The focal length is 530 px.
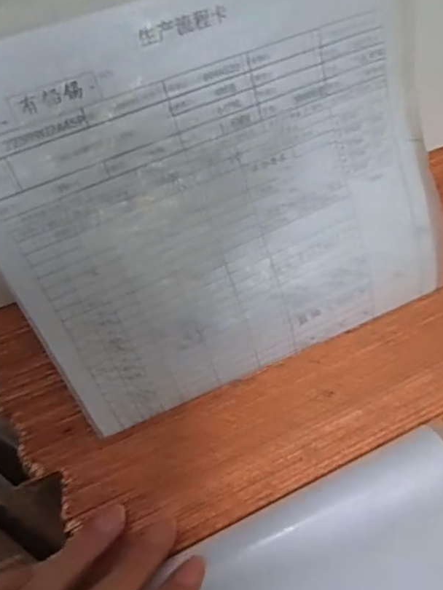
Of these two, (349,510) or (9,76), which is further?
(349,510)

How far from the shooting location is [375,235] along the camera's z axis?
0.284 meters

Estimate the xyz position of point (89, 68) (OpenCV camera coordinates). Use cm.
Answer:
(-5.0, -8.7, 20.9)

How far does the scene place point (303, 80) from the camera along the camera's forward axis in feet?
0.796

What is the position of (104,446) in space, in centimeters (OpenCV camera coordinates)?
(-5.9, 7.8, 28.5)

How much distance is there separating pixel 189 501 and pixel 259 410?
2.26 inches

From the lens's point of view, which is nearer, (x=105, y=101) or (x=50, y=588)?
(x=105, y=101)

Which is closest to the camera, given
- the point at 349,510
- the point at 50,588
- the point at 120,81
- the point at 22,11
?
the point at 22,11

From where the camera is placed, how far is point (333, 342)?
308 mm

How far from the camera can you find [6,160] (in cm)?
21.4

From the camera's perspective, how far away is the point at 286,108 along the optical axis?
245 millimetres

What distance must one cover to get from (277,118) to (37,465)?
0.690 ft

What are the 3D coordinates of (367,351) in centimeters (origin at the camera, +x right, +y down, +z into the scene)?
(8.6, 3.3, 30.5)

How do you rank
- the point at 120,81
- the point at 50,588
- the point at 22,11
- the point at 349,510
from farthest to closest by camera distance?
the point at 349,510 → the point at 50,588 → the point at 120,81 → the point at 22,11

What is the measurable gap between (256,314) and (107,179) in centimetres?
10.2

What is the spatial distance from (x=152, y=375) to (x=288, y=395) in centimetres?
7.6

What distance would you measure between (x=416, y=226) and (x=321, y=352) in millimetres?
90

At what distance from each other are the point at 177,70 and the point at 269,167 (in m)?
0.061

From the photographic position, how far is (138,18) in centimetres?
20.5

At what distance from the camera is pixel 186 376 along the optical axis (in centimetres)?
28.5

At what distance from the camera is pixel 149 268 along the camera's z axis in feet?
0.824

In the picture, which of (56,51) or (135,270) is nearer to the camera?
(56,51)

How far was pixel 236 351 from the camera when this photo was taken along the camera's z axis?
287mm
